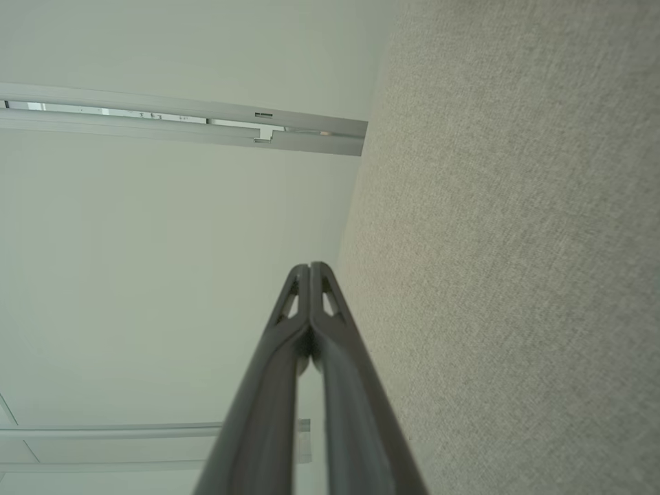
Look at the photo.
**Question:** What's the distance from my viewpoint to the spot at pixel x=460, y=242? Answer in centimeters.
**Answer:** Roughly 22.5 cm

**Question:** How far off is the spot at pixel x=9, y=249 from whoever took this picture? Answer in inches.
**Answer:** Roughly 23.9 in

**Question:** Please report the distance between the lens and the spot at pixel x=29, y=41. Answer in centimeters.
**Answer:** Roughly 47.1 cm

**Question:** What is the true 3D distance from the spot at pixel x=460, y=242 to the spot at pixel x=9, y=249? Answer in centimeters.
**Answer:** Roughly 81.3 cm

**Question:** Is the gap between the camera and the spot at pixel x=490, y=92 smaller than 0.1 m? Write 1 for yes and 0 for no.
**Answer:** 0

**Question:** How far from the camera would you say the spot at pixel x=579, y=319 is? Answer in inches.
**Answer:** Roughly 5.9 in

